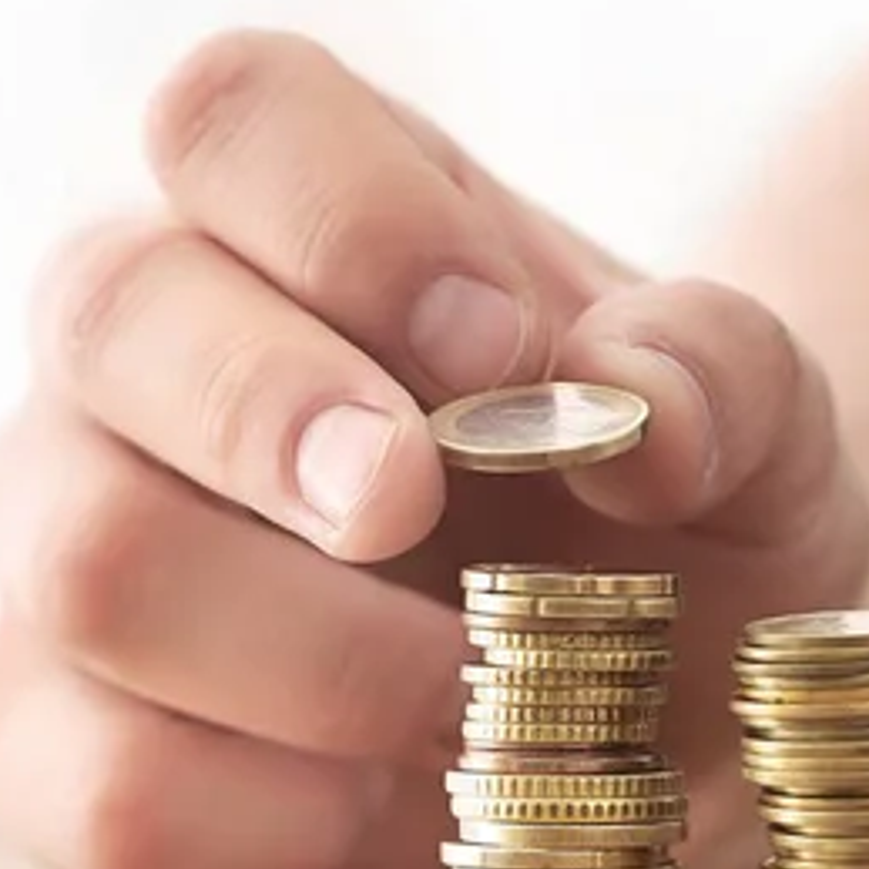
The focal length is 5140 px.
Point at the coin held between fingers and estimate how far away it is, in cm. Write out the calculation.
Position in the image: (538, 427)
Endpoints: (431, 434), (645, 417)
Size in the image = sqrt((645 - 431)**2 + (434 - 417)**2) = 215 px
Actual size ~ 2.2 cm
Depth = focal length * actual size / size in the image = 5140 * 2.2 / 215 = 52.6 cm
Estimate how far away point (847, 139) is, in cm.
76.6
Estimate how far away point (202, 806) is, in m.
0.596
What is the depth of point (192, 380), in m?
0.563
